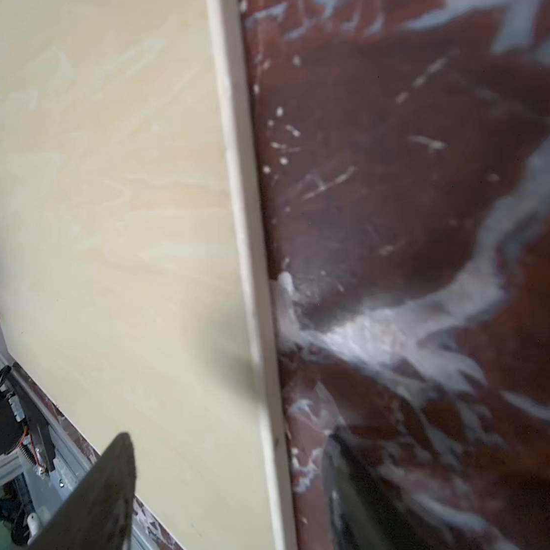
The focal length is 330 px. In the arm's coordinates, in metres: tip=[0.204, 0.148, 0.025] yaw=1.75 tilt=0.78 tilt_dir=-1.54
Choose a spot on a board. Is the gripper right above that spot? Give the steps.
Board: pixel (92, 100)
Spot straight below the gripper: (261, 417)
Error right in the picture ≈ -0.088 m
Error up in the picture ≈ 0.088 m
Picture right, in the arm's axes = (cos(yaw), sin(yaw)) = (cos(1.75), sin(1.75)) = (-0.178, 0.984)
Picture up, in the arm's axes = (-sin(yaw), cos(yaw)) = (-0.984, -0.178)
Move = error right · picture right + error up · picture up = -0.088 · (-0.178, 0.984) + 0.088 · (-0.984, -0.178) = (-0.071, -0.102) m
New position = tip + move = (0.204, 0.148) + (-0.071, -0.102) = (0.133, 0.046) m
Distance to move = √((-0.071)² + (-0.102)²) = 0.124 m
Lined up (within 0.02 m)? 0.124 ≥ 0.02, so no
